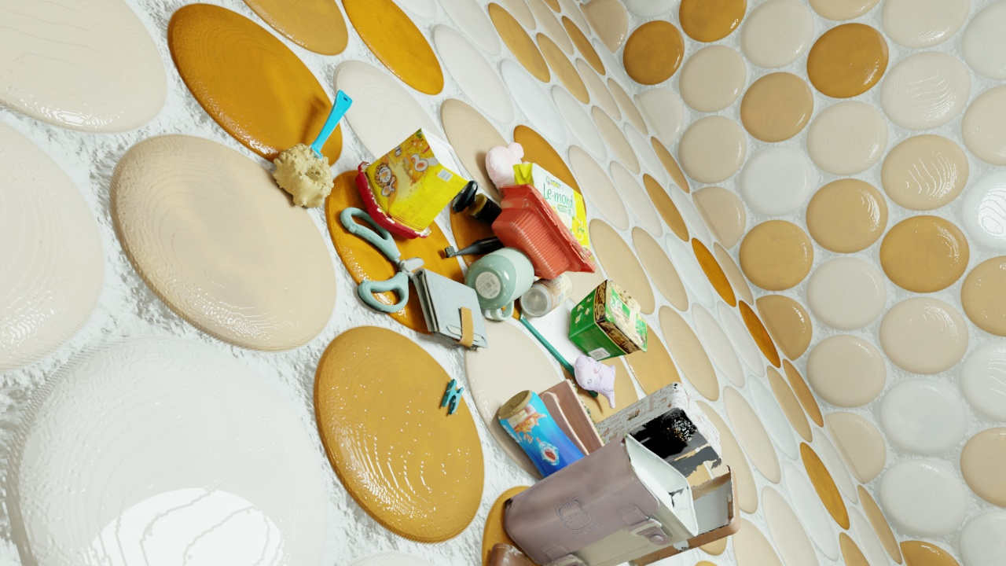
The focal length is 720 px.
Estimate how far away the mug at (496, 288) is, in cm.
113.2
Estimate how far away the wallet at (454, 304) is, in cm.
101.5
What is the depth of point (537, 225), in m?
1.16
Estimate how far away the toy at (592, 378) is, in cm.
124.6
